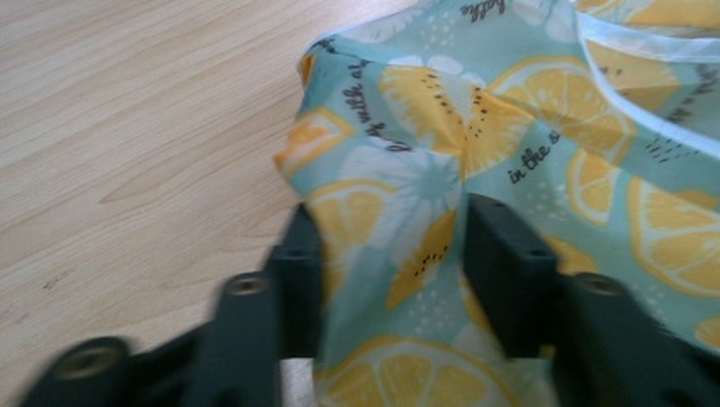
1. What's the range from the camera to the spot at pixel column 554, row 302 (cm)? Round it. Just the number.
7
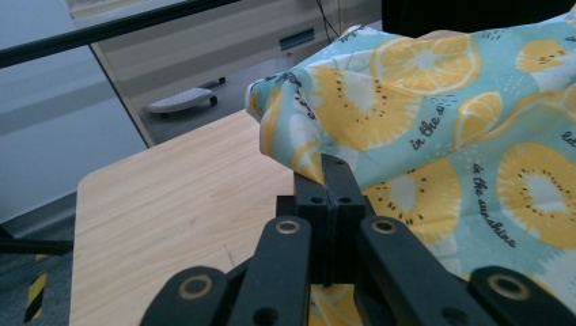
2. What's the range from the camera to the spot at pixel column 318, row 179 (cm)? Round it. Just the number.
9
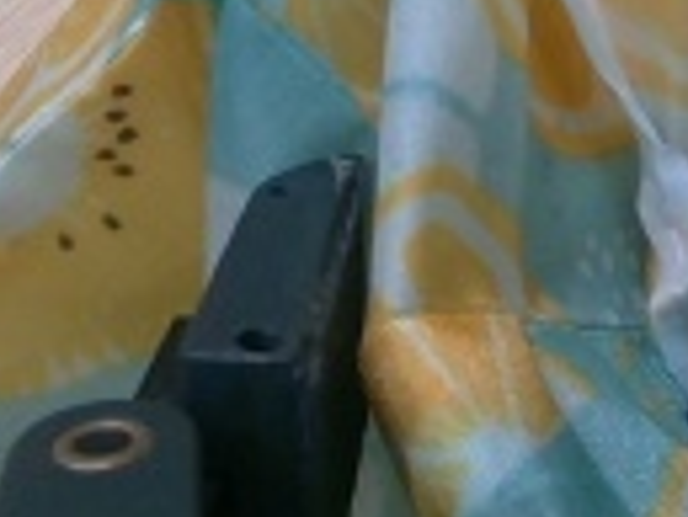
3. What's the range from the camera to the spot at pixel column 205, row 381 (cm)? Round it. Just the number.
8
